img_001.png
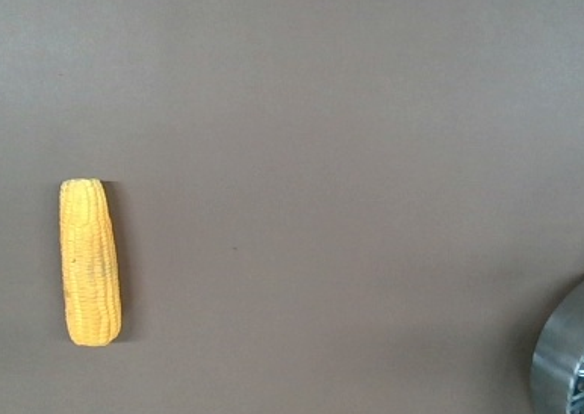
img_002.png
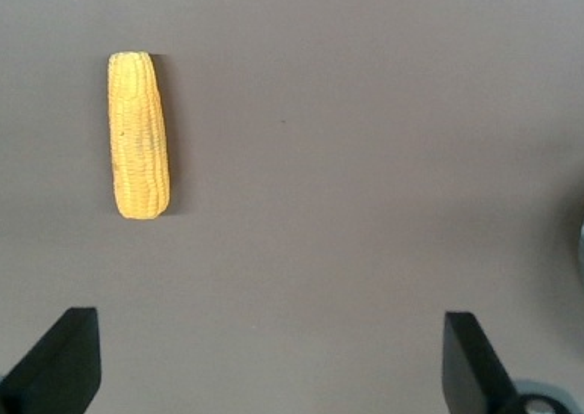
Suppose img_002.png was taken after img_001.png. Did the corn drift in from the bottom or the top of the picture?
the bottom
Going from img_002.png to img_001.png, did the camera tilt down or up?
up
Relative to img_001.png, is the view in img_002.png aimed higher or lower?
lower
